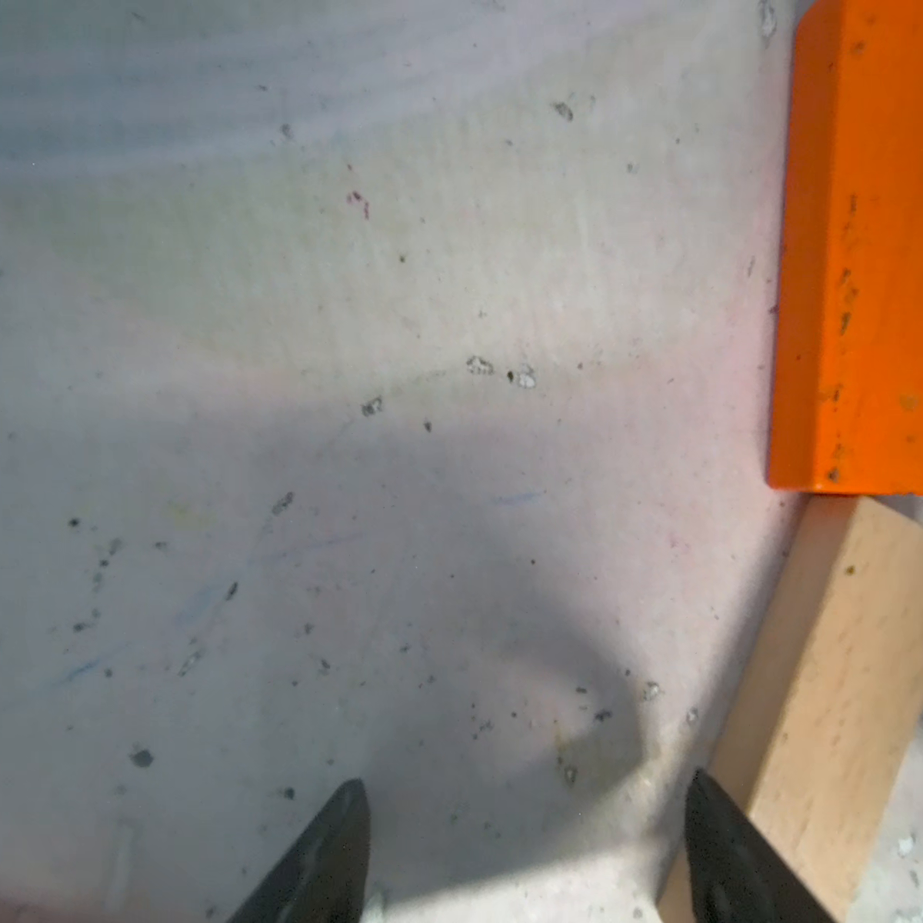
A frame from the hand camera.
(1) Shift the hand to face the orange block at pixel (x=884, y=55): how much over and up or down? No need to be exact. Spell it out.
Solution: six centimetres to the right; eleven centimetres up
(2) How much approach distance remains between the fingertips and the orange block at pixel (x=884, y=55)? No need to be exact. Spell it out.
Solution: five centimetres
